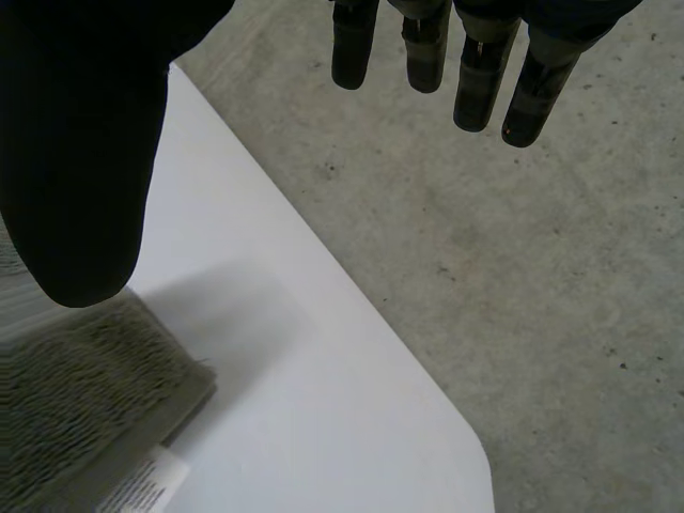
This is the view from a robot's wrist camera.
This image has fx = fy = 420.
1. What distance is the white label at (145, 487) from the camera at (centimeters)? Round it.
19
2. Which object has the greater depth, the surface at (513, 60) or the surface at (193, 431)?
surface at (513, 60)
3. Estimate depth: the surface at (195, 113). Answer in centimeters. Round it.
54
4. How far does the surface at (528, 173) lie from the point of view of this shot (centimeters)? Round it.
51
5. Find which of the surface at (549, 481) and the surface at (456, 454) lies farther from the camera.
surface at (549, 481)
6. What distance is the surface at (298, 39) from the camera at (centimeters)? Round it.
55
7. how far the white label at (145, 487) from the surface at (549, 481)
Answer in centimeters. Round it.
58
